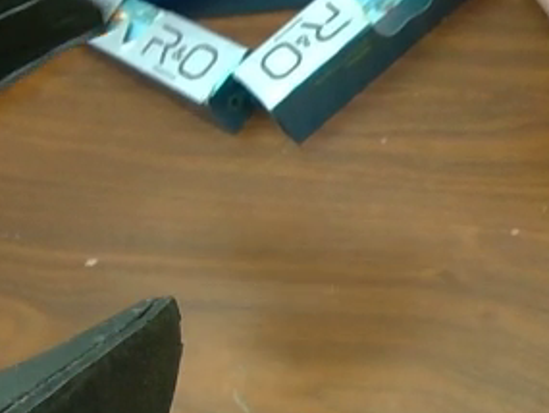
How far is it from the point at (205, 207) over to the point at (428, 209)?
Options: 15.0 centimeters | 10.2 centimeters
15.0 centimeters
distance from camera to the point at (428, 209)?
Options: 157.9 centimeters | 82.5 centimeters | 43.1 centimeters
43.1 centimeters
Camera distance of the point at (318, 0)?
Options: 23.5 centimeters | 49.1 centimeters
49.1 centimeters
